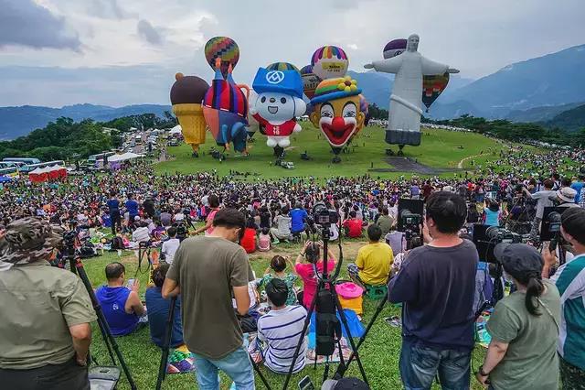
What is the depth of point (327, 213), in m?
3.418
